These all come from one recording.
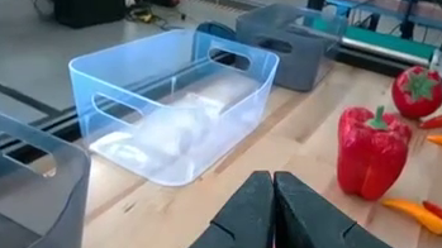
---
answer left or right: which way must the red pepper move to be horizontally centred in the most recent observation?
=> left
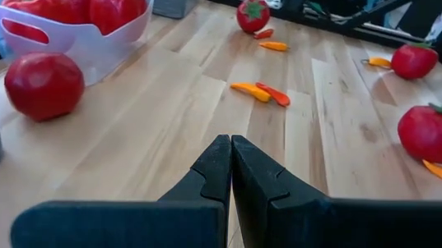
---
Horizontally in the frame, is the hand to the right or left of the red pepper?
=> right
